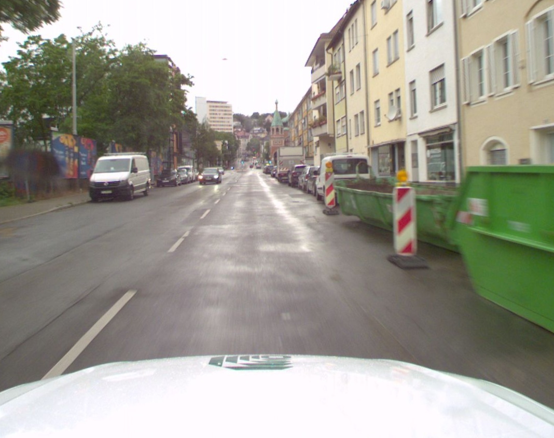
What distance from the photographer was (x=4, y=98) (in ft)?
146

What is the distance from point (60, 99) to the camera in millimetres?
47927

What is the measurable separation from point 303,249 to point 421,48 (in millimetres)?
17328

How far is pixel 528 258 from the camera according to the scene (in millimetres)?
4973

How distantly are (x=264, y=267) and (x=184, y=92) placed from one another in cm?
4805

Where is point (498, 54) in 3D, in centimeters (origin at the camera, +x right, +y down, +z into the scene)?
(705, -525, 1615)

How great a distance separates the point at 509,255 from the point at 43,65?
42.7 m

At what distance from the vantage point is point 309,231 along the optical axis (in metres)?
11.0

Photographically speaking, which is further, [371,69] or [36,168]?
[371,69]

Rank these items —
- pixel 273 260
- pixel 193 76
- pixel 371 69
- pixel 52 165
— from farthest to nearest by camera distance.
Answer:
pixel 193 76, pixel 371 69, pixel 52 165, pixel 273 260

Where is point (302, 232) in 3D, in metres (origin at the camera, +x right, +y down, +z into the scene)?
(0.51, 0.26, 10.92)

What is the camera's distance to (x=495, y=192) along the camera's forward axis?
5426 millimetres

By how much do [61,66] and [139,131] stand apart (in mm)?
8363

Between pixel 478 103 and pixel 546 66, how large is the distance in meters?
3.80

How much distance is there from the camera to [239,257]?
7976 millimetres

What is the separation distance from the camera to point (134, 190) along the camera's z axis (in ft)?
82.3

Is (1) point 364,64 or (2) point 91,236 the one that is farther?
(1) point 364,64

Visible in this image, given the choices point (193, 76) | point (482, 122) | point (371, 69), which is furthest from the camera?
point (193, 76)

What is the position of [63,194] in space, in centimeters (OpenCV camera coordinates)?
(-1166, -132, 2659)

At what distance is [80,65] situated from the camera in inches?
1552

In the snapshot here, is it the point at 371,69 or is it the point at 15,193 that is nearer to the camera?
the point at 15,193

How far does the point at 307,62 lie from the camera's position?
58.1m

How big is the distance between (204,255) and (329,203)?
848 cm
